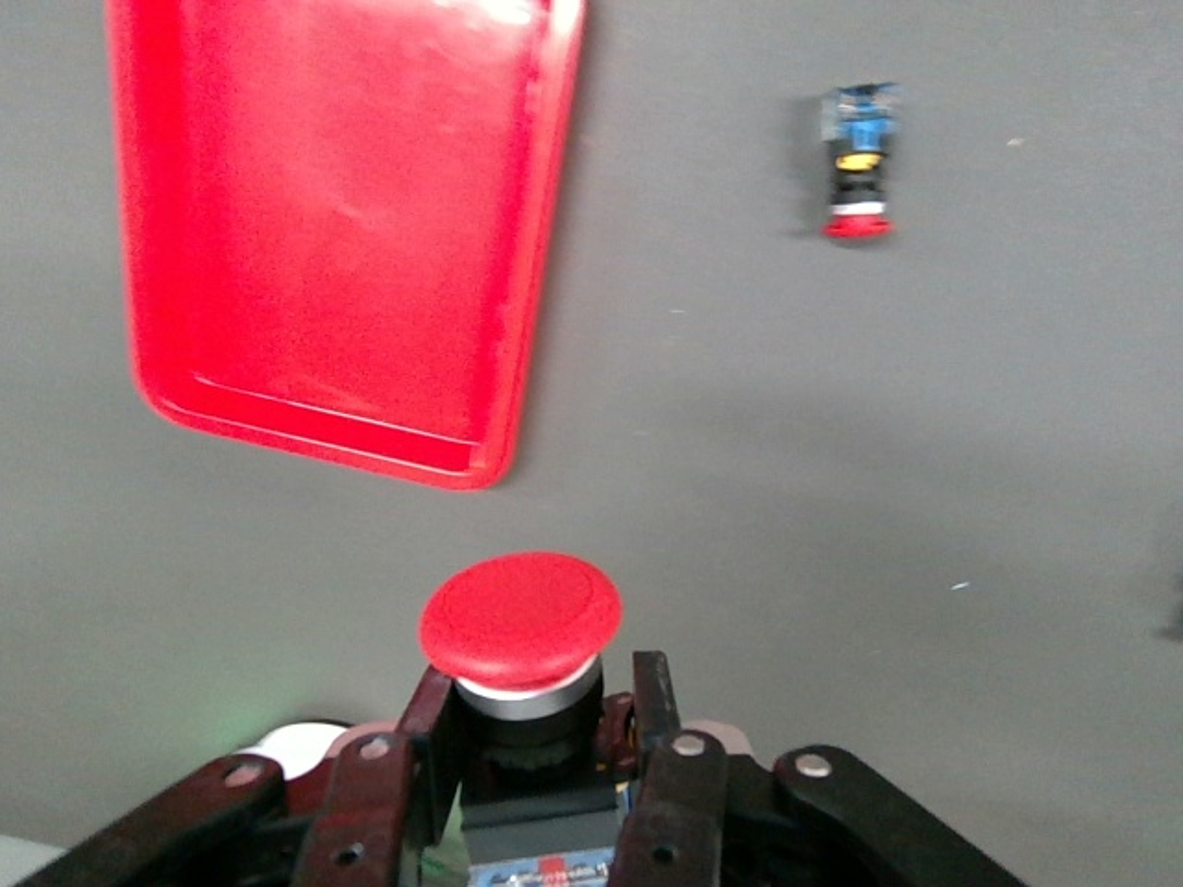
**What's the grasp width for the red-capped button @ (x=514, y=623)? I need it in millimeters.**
38

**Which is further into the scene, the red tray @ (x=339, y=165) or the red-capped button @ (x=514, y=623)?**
red tray

